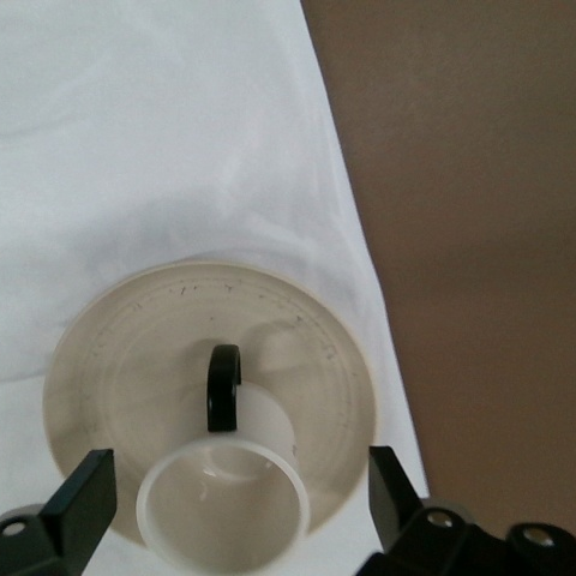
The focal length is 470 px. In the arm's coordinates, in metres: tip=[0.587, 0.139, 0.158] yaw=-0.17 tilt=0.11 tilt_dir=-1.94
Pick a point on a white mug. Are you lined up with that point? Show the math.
White mug: pixel (223, 504)
Where the gripper would land: (259, 325)
Error right in the picture ≈ -0.027 m
Error up in the picture ≈ -0.122 m
Picture right, in the arm's axes = (cos(yaw), sin(yaw)) = (cos(-0.17), sin(-0.17)) = (0.986, -0.169)
Picture up, in the arm's axes = (-sin(yaw), cos(yaw)) = (0.169, 0.986)
Move = error right * picture right + error up * picture up = -0.027 * (0.986, -0.169) + (-0.122) * (0.169, 0.986) = (-0.047, -0.116) m
Goal = tip + move = (0.587, 0.139) + (-0.047, -0.116) = (0.540, 0.023) m
Length of the move = sqrt((-0.047)^2 + (-0.116)^2) = 0.125 m
Lined up (within 0.02 m)? 0.125 >= 0.02, so no
